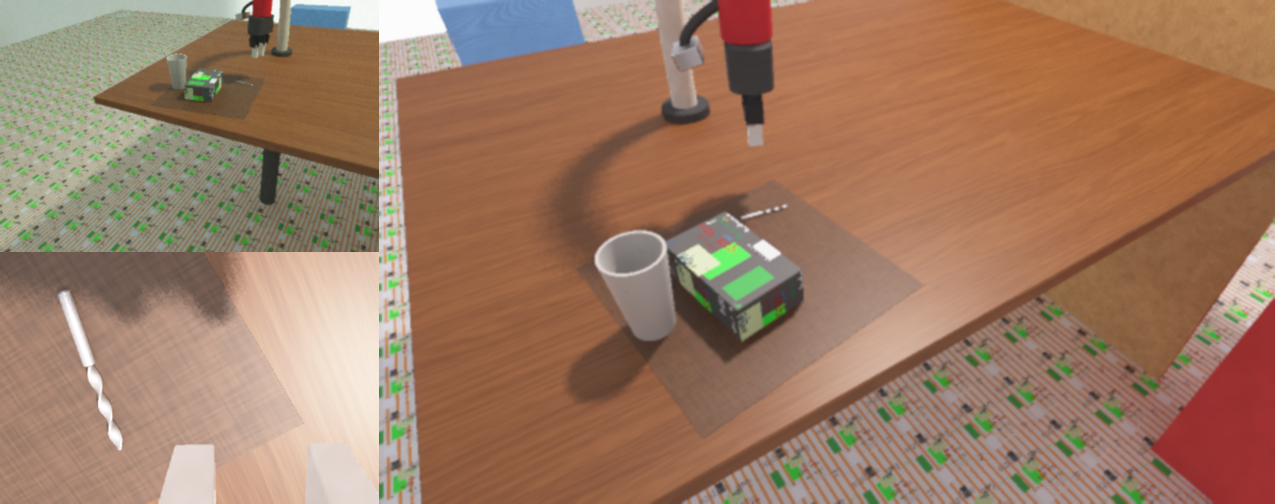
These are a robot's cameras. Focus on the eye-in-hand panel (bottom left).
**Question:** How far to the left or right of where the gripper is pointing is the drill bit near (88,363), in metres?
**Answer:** left: 0.063

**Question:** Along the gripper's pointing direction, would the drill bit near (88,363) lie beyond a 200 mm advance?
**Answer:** no

